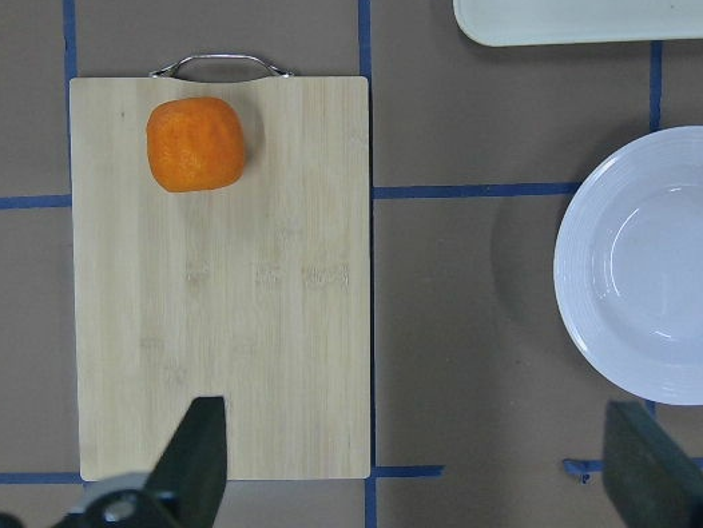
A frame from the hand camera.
Estimate the orange's real width, not how big it looks in the image.
Answer: About 68 millimetres
